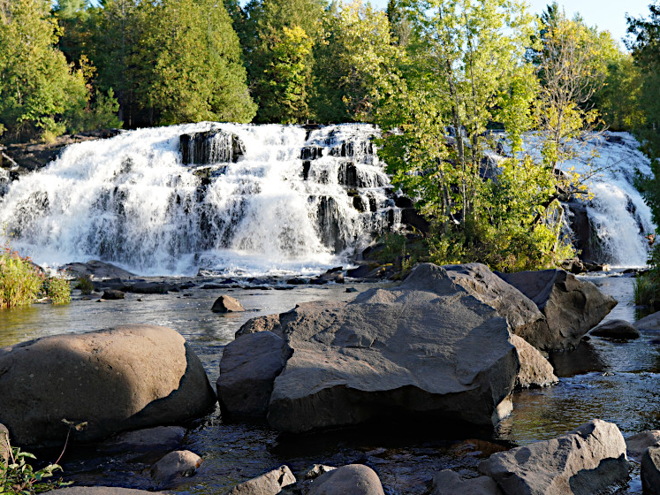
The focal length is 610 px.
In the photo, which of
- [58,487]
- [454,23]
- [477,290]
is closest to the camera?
[58,487]

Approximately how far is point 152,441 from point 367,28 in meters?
17.0

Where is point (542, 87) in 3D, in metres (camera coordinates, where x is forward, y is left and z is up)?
(18.54, -6.52, 4.91)

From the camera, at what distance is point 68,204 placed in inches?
962

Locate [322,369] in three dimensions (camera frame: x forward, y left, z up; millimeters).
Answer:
(4782, 56, -959)

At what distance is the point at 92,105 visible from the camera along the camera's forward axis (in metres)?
40.2

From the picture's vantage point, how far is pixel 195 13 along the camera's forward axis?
40501mm

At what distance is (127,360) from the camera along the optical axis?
487 centimetres

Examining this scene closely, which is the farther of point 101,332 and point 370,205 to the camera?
point 370,205

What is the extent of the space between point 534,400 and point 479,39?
39.3 feet

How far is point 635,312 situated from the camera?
11.0m

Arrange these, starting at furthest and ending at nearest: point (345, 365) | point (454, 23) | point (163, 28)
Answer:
point (163, 28), point (454, 23), point (345, 365)

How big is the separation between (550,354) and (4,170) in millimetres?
26820

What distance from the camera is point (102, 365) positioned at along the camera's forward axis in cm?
475

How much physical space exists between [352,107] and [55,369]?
36.8 m

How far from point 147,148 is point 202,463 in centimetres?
2558

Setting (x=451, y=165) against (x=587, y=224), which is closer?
(x=451, y=165)

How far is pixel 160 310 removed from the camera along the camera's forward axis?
12278 mm

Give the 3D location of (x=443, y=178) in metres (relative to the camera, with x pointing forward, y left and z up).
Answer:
(16.35, -3.08, 1.85)

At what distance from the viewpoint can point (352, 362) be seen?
494 centimetres

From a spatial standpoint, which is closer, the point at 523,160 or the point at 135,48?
the point at 523,160

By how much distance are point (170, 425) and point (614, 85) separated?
137 ft

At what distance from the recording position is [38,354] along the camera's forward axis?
473cm
